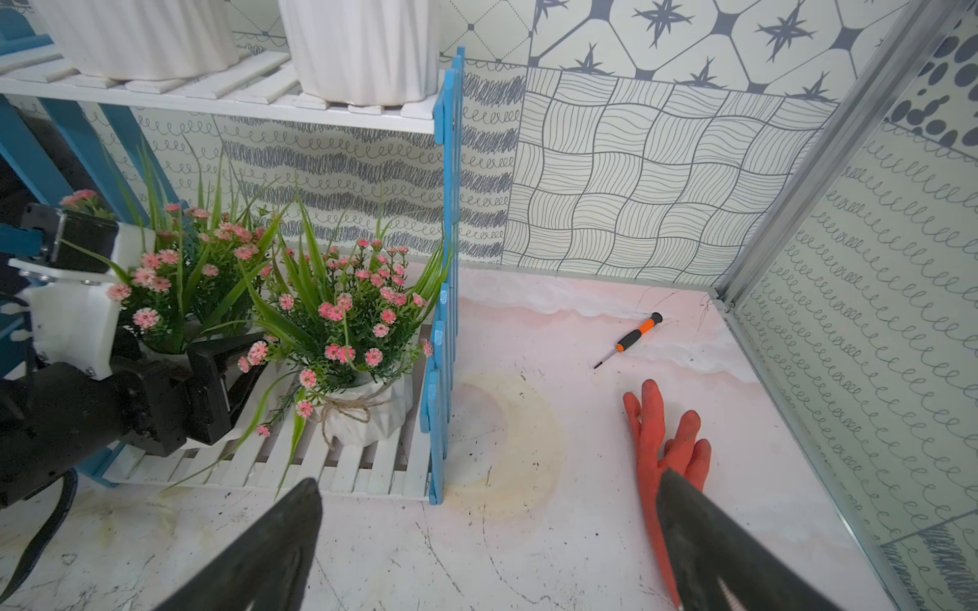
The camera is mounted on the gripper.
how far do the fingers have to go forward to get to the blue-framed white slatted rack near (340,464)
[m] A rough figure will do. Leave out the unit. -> 0.15
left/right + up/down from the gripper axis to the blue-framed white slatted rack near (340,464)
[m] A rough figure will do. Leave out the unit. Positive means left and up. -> (+0.13, -0.17)
